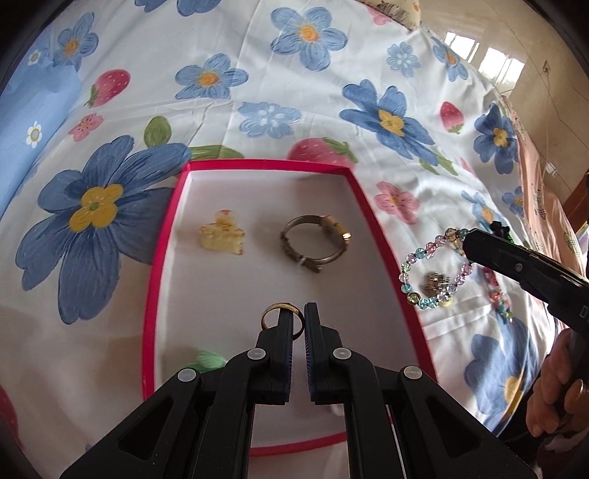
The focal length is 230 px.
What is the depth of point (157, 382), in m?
0.121
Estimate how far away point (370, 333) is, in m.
0.184
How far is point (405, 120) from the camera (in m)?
0.476
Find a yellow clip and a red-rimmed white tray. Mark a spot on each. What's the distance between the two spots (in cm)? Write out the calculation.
Yellow clip: pixel (222, 238), depth ≈ 19.5 cm
Red-rimmed white tray: pixel (168, 236), depth ≈ 18.7 cm
Difference across the image ≈ 5.3 cm
Depth difference = 19.5 - 18.7 = 0.8 cm
Total distance = sqrt(difference across the image^2 + depth difference^2) = sqrt(5.3^2 + 0.8^2) = 5.4 cm
